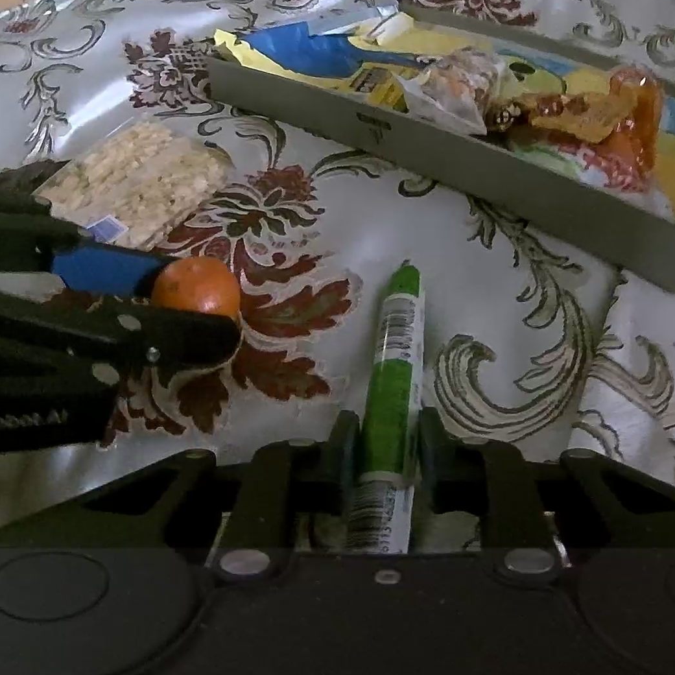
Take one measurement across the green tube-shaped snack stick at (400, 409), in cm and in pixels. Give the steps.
Actual size ~ 1.6 cm
Edges: (365, 406), (419, 411)
Apparent size = sqrt((419 - 365)**2 + (411 - 406)**2) = 54 px
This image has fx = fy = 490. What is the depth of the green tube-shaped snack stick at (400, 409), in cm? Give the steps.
Distance from the camera = focal length * actual size / apparent size = 490 * 1.6 / 54 = 14.5 cm
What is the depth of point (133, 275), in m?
0.163
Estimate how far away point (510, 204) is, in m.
0.242
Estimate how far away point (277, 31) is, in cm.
35.6
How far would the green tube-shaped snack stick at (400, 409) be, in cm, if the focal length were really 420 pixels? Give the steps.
Distance from the camera = focal length * actual size / apparent size = 420 * 1.6 / 54 = 12.4 cm
